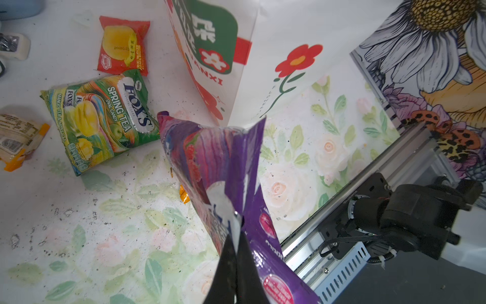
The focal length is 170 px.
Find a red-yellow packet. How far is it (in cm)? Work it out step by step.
Pixel: (122, 52)
Edge pixels: (102, 44), (143, 46)
Apparent size = √((143 - 102)² + (46 - 44)²) = 41 px
Actual size ≈ 7.1 cm
Depth = focal length · actual size / apparent size = 170 · 7.1 / 41 = 29.4 cm
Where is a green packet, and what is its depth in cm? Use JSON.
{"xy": [105, 122], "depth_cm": 26.7}
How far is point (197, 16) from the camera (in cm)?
11.5
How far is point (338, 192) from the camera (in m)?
0.369
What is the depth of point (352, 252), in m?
0.350
